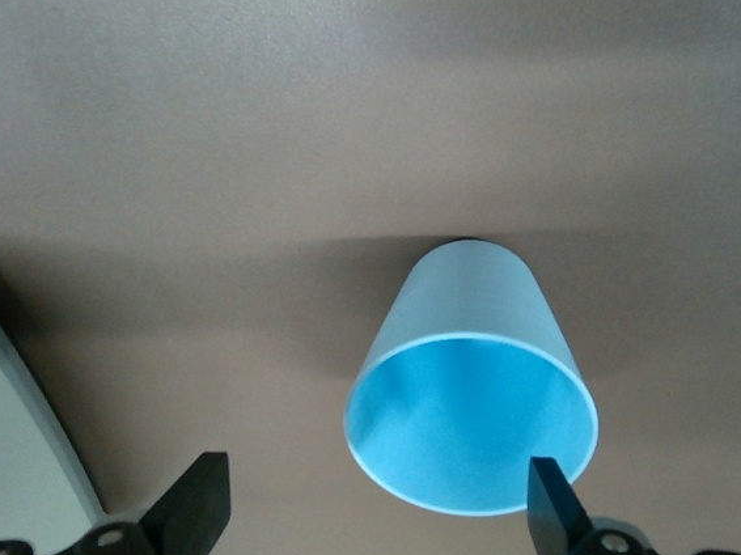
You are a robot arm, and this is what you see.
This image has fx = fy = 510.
**Which way is the light-blue cup from the gripper, left or right?**
Right.

**Determine the axial distance between the fingertips and the light-blue cup.**
About 5.7cm.

**Should the arm shift up or down, in the image from its camera, to be aimed at the light-blue cup?**
Up.

